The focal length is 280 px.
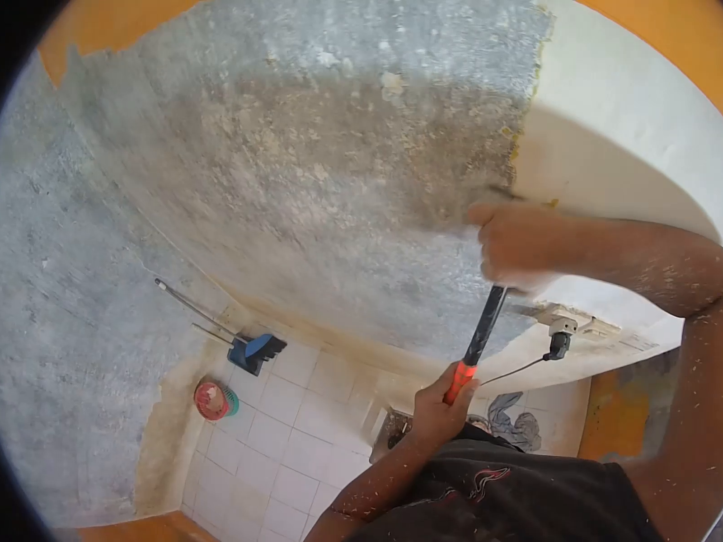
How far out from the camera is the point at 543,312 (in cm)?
41.0

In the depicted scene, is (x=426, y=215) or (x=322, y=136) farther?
(x=426, y=215)

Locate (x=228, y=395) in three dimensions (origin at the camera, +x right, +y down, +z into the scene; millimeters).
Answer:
(-964, 855, 1664)

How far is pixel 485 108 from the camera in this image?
0.18 m

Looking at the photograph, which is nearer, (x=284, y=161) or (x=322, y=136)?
(x=322, y=136)

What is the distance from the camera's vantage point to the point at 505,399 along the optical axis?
1613 mm

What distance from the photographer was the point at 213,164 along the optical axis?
416 mm

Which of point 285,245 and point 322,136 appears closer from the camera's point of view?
point 322,136

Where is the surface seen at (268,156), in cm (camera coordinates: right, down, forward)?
(-13.2, -15.7, 34.8)

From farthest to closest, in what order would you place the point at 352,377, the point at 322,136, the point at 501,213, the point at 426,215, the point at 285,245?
the point at 352,377, the point at 285,245, the point at 426,215, the point at 322,136, the point at 501,213

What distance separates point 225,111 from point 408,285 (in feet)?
1.43

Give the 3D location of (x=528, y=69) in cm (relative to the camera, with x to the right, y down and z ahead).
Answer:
(11.3, -14.7, 13.2)

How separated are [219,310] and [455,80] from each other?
1.88 m

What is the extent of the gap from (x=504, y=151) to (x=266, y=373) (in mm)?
1969

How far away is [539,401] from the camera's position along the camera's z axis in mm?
1528

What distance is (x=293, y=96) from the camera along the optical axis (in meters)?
0.24

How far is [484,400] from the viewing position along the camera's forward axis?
5.376ft

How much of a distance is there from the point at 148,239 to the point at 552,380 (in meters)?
1.72

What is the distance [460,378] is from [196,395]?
185.4cm

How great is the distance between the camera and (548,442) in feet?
4.71

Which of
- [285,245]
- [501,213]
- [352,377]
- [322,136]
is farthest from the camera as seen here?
[352,377]

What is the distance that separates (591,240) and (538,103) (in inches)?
4.91

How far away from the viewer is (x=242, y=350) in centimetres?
183.1
